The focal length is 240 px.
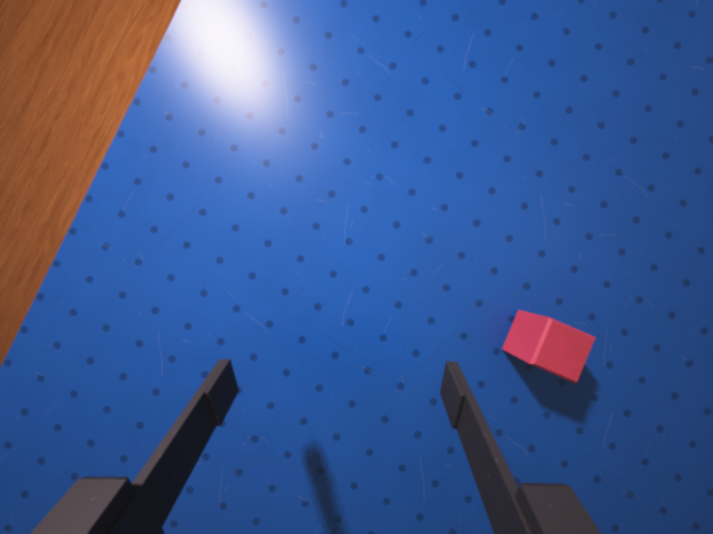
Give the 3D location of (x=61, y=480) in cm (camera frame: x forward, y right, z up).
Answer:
(16.2, -19.7, -14.3)

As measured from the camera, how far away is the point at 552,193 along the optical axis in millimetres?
166

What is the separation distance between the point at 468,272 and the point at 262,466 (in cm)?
19.1

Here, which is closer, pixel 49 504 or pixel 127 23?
pixel 49 504

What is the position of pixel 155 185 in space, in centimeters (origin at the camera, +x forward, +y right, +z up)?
(16.5, -13.7, 5.6)

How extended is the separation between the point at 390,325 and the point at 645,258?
0.593ft

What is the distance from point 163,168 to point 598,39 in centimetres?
31.3

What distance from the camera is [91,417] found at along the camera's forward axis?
163 mm

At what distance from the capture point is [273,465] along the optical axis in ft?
0.535

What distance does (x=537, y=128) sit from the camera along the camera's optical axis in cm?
16.7

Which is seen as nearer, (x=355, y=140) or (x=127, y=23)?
(x=355, y=140)

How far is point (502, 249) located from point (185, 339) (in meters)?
0.224

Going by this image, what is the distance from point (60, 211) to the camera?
78.3cm

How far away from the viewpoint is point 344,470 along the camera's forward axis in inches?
6.43

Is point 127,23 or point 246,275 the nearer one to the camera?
point 246,275

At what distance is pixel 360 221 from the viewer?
0.165m

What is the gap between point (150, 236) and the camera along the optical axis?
16.5 cm
